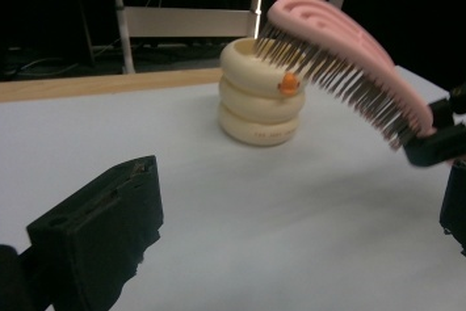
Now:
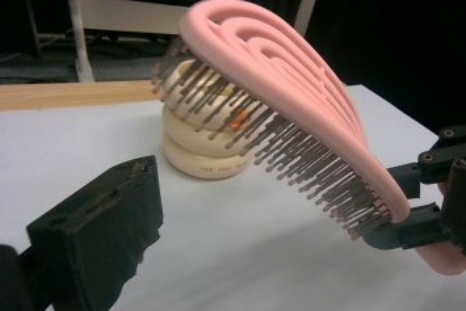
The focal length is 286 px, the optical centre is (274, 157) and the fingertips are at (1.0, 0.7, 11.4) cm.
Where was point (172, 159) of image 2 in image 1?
[228, 129]
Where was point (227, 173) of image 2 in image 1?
[279, 139]
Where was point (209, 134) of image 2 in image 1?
[263, 101]
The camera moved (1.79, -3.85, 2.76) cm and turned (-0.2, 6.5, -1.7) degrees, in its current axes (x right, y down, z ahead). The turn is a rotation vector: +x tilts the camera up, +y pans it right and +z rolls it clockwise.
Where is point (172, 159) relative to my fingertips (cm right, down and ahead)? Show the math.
Match in image 1: (228, 129)
Lens distortion: small
With the camera's turn undone = (228, 129) rotated by (0.2, -6.5, 1.7) degrees = (195, 125)
Disparity in y = 125 - 159 = -34 px
Pixels from centre = 125 - 157 = -32 px
Depth = (focal length * move down - pixels from centre * move ahead) / disparity = (286 * (-3.85) - (-32) * 2.76) / (-34) = (-1101.1 - (-88.32)) / (-34) = -1012.78 / (-34) = 29.8 cm
Right of the camera = (x - centre x) * depth / focal length = (172 - 274) * 29.8 / 286 = -10.6 cm
Down from the camera = (y - centre y) * depth / focal length = (159 - 157) * 29.8 / 286 = 0.2 cm
Offset = (right, down, depth) - fingertips = (-10.6, 0.2, 29.8) - (1.0, 0.7, 11.4) = (-11.6, -0.5, 18.4) cm
Would the fingertips close on that exact spot? no
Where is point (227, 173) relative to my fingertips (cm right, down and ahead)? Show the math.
Match in image 1: (279, 139)
Lens distortion: small
With the camera's turn undone = (279, 139) rotated by (0.2, -6.5, 1.7) degrees = (247, 138)
Disparity in y = 138 - 173 = -35 px
Pixels from centre = 138 - 157 = -19 px
Depth = (focal length * move down - pixels from centre * move ahead) / disparity = (286 * (-3.85) - (-19) * 2.76) / (-35) = (-1101.1 - (-52.44)) / (-35) = -1048.66 / (-35) = 30.0 cm
Right of the camera = (x - centre x) * depth / focal length = (227 - 274) * 30.0 / 286 = -4.9 cm
Down from the camera = (y - centre y) * depth / focal length = (173 - 157) * 30.0 / 286 = 1.7 cm
Offset = (right, down, depth) - fingertips = (-4.9, 1.7, 30.0) - (1.0, 0.7, 11.4) = (-5.9, 1.0, 18.6) cm
Would the fingertips close on that exact spot? no
